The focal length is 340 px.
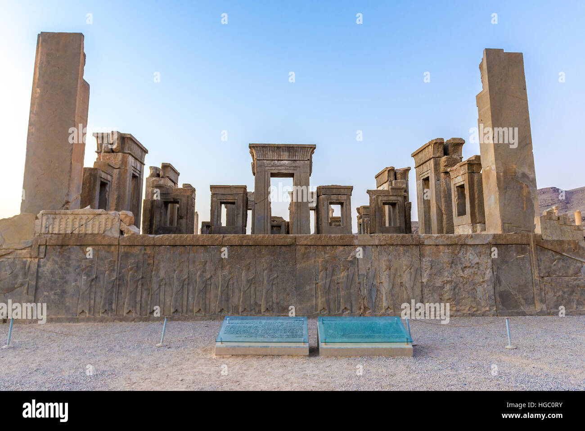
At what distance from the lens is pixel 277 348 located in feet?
13.1

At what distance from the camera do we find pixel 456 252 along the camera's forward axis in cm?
665

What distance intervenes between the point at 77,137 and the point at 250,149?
526 centimetres

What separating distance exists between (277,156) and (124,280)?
661cm

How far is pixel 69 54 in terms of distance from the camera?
794cm

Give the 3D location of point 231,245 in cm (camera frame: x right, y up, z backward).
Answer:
(-116, -58, -655)

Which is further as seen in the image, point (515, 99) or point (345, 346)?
point (515, 99)

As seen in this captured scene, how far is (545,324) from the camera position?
581cm

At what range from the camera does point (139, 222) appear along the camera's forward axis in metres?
14.0

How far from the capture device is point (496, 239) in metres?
6.77

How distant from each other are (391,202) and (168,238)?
35.7ft

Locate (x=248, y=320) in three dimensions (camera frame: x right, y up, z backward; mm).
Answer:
(-571, -1365, -4449)

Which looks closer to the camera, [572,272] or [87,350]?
[87,350]

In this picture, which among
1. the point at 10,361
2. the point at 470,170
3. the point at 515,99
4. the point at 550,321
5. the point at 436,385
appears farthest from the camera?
the point at 470,170

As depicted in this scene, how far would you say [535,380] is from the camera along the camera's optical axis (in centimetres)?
312

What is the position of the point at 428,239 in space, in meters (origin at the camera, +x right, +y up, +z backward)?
(2.64, -0.46, -6.65)

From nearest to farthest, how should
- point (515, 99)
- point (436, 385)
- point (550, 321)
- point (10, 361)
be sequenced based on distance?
point (436, 385)
point (10, 361)
point (550, 321)
point (515, 99)

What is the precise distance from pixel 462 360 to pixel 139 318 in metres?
5.23

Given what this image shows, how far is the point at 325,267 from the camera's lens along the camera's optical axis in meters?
6.53

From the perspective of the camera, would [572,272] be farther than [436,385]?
Yes

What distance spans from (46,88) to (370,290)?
8380 mm

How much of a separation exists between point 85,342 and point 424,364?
4.35m

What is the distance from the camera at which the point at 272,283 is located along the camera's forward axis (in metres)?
6.45
